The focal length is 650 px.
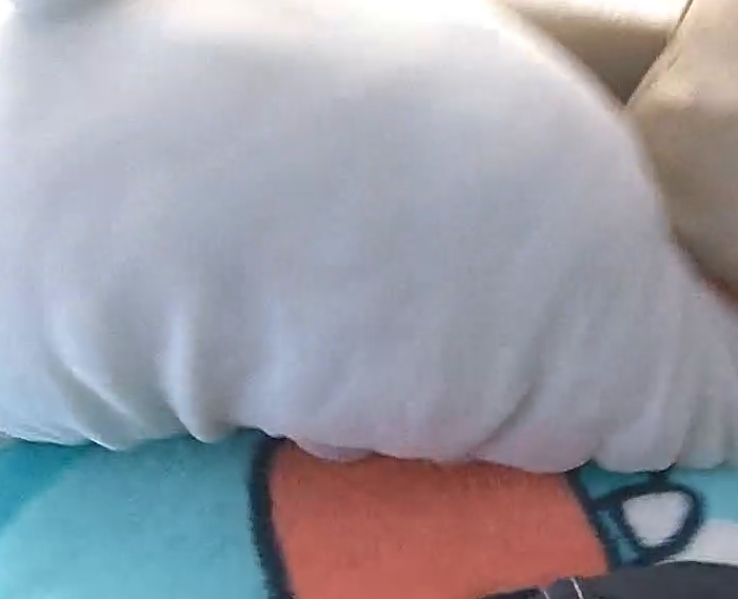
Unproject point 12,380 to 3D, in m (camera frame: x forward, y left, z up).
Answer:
(0.225, 0.141, -0.021)

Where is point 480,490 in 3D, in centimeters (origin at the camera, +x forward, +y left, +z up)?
(25.4, -4.5, -7.8)

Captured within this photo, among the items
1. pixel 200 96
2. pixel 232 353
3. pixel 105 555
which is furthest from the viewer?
pixel 105 555

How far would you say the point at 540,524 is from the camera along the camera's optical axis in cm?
23.6

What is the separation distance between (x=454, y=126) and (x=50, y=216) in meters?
0.124

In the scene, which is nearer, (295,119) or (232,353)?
(295,119)

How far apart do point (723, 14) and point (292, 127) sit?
0.143 metres

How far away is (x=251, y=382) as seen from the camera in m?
0.217

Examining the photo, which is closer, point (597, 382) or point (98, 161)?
point (98, 161)

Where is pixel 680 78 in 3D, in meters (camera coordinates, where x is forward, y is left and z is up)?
(0.215, -0.108, 0.089)

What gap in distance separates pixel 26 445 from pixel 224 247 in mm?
180

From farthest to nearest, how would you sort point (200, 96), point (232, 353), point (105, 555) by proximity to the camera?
point (105, 555), point (232, 353), point (200, 96)

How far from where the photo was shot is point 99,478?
0.263 metres

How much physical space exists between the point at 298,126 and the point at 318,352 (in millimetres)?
70

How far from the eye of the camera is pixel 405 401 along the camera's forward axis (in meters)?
0.217

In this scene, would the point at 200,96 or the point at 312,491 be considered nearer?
the point at 200,96

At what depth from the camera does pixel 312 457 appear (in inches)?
10.75

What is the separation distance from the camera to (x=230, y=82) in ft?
0.576

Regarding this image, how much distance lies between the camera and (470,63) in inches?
7.29

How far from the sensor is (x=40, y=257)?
0.192m

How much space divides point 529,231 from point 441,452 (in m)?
0.099

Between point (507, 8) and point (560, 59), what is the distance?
0.059m

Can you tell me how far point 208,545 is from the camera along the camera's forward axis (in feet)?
0.769
